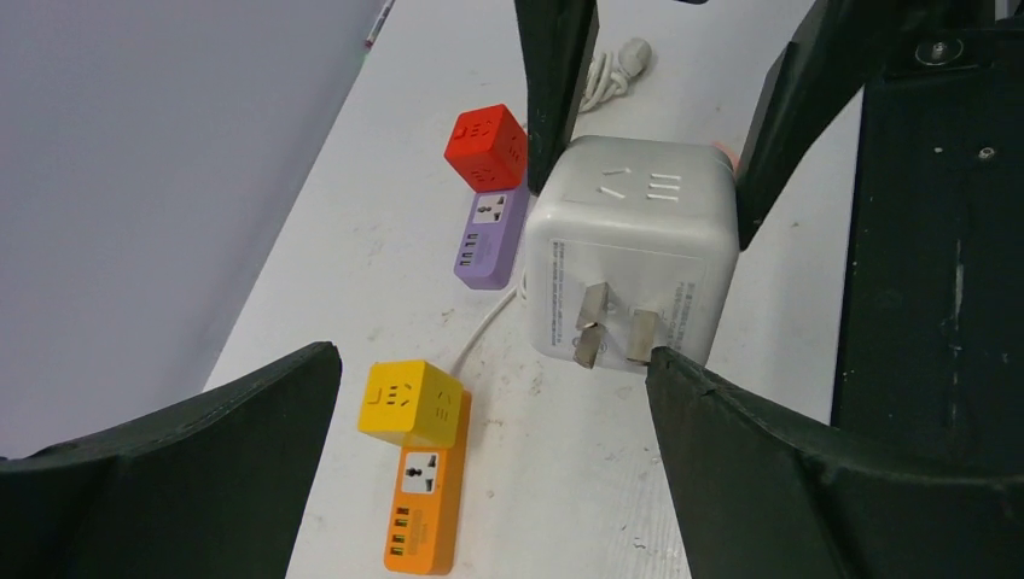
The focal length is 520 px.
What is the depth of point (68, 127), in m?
0.565
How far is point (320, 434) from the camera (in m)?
0.137
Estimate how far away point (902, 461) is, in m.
0.071
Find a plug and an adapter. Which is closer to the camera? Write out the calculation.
Plug: pixel (414, 395), depth ≈ 41.0 cm
Adapter: pixel (630, 223), depth ≈ 13.5 cm
Compare the depths: 13.5 < 41.0
Closer to the camera: adapter
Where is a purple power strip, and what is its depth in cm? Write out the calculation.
Location: (488, 246)
Opposite edges: (478, 288), (502, 191)
Size in the image = sqrt((502 - 478)^2 + (288 - 191)^2) = 100 px
Real size ≈ 10.5 cm
Depth = focal length * real size / size in the image = 520 * 10.5 / 100 = 54.6 cm
